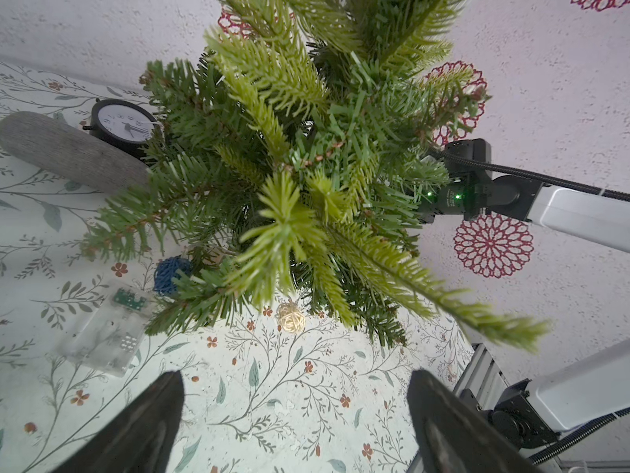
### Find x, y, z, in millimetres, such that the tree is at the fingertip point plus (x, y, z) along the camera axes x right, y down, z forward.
(-15, -106, 15)

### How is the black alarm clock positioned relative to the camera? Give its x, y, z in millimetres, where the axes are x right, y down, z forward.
(-258, -149, 381)

